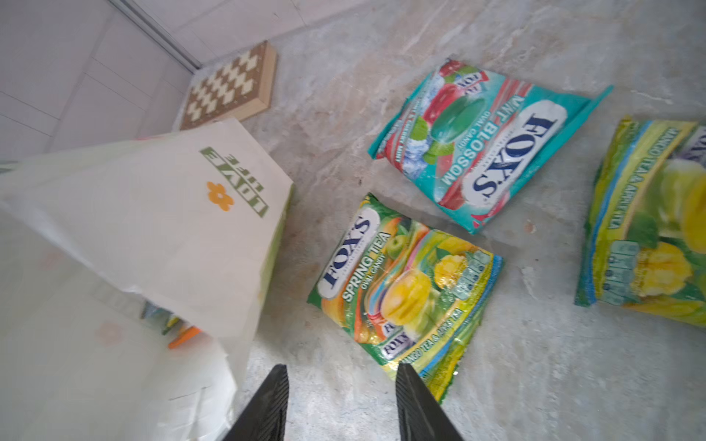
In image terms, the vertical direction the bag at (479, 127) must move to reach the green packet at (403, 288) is down.
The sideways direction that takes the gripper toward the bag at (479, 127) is right.
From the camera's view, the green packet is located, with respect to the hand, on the right.
